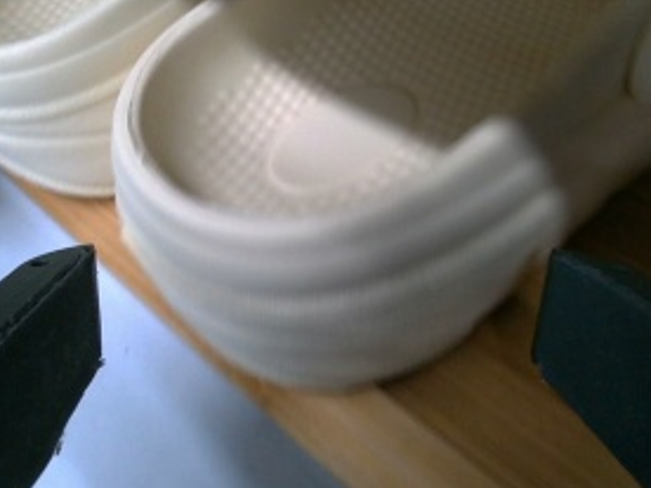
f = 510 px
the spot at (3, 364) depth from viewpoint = 6 cm
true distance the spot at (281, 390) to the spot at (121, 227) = 7 cm
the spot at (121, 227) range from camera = 14 cm
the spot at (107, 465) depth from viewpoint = 12 cm
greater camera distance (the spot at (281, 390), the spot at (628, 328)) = the spot at (281, 390)
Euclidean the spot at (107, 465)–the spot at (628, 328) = 11 cm
